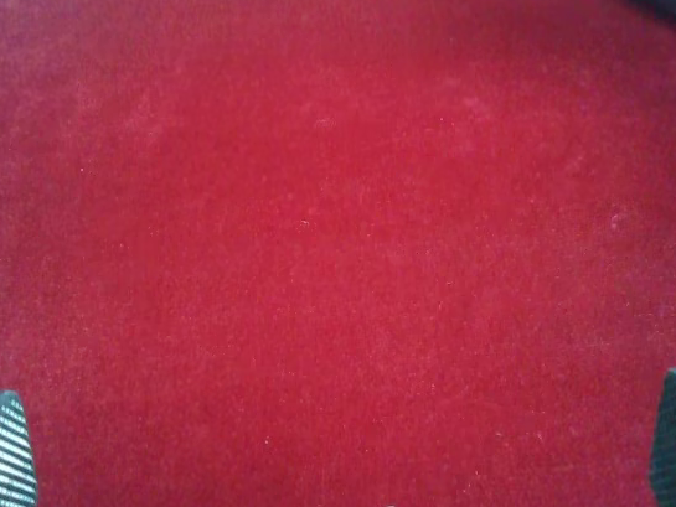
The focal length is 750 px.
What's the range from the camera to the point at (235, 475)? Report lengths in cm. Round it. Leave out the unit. 36
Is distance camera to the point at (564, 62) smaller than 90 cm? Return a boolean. true
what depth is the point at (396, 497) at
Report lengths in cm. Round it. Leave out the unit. 36
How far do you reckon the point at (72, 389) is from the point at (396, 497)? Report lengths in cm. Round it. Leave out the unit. 17
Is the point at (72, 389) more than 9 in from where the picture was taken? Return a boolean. true
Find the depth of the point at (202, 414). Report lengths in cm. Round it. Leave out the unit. 38
